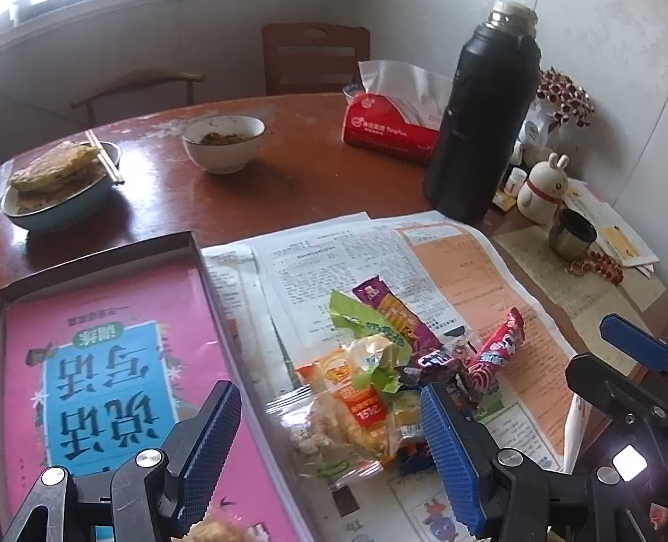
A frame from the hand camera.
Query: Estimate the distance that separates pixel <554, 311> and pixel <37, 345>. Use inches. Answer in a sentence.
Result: As the crow flies, pixel <554, 311> to pixel <37, 345> is 21.0 inches.
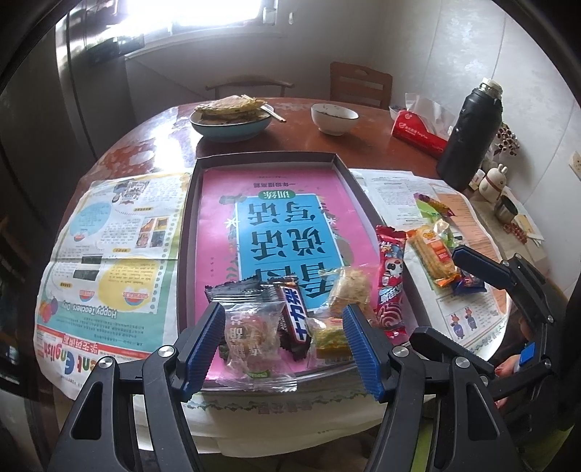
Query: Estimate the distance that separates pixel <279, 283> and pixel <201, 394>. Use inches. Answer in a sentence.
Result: As the crow flies, pixel <279, 283> to pixel <201, 394> is 5.1 inches.
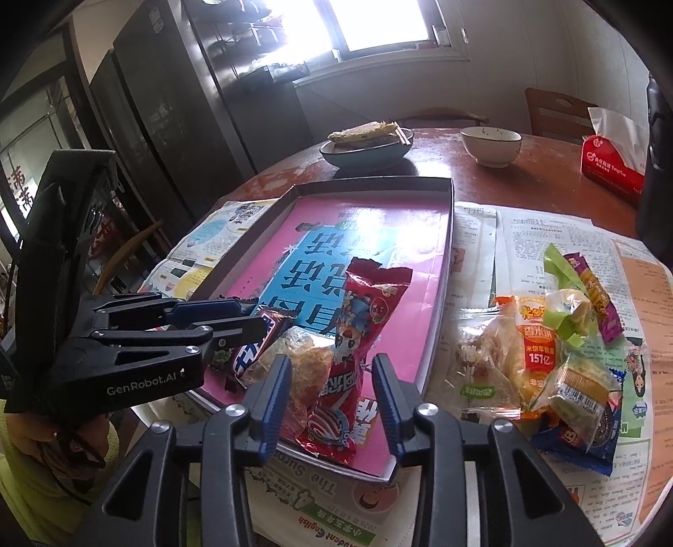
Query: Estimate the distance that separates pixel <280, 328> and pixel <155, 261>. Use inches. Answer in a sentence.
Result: As the crow flies, pixel <280, 328> to pixel <155, 261> is 70.8 inches.
